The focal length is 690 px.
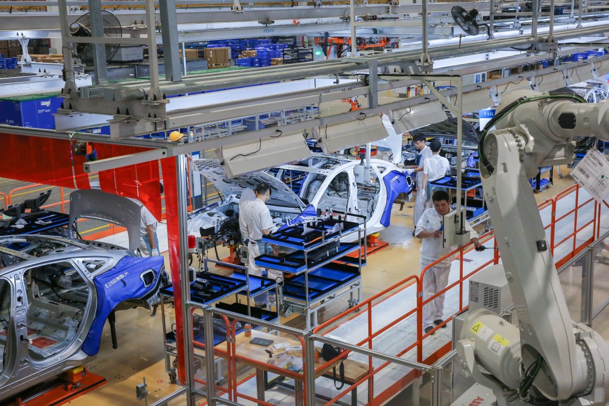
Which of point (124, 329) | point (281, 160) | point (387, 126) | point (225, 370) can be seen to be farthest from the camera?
point (387, 126)

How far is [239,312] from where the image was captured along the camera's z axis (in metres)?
7.85

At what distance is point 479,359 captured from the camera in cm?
465

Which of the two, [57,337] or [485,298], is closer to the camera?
[485,298]

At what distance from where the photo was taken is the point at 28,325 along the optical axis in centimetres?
815

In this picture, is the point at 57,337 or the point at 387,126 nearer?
the point at 57,337

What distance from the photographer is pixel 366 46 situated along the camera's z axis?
21688 mm

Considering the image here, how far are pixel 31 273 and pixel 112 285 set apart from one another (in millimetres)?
1132

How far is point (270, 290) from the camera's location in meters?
8.84

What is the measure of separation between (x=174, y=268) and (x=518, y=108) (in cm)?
417

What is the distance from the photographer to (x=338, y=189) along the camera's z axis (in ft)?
40.0

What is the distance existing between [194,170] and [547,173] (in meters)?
9.12

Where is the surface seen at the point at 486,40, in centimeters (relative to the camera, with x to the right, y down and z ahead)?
(228, -203, 870)

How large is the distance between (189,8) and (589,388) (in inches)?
406

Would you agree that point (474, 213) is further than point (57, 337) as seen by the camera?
Yes

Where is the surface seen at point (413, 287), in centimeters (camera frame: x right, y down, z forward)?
(145, 112, 920)

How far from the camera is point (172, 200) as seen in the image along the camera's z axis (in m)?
6.90

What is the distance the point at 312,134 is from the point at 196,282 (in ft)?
8.25

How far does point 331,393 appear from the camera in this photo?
21.2 feet

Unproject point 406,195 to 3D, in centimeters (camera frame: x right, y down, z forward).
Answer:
(209, -15, 1416)

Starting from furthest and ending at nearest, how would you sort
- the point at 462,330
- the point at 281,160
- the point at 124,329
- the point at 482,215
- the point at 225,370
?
1. the point at 482,215
2. the point at 124,329
3. the point at 225,370
4. the point at 281,160
5. the point at 462,330

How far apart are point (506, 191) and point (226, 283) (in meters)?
4.31

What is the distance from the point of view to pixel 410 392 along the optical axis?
6953mm
